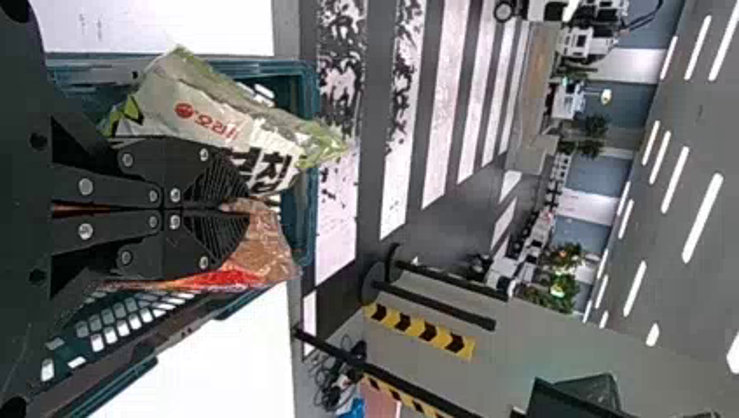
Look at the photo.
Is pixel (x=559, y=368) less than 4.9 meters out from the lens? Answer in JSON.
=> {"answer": true}
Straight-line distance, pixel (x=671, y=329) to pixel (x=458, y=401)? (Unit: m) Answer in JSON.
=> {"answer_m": 4.27}
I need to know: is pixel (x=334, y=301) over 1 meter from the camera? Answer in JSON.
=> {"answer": true}
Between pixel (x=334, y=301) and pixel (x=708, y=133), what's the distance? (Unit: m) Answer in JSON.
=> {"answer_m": 6.60}
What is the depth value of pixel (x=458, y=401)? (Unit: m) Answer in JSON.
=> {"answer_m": 2.53}
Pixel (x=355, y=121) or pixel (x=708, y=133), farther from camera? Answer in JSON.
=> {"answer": "pixel (x=708, y=133)"}
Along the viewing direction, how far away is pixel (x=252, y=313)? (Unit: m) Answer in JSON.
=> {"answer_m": 0.58}
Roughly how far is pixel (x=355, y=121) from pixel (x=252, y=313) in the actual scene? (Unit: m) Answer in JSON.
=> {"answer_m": 1.64}
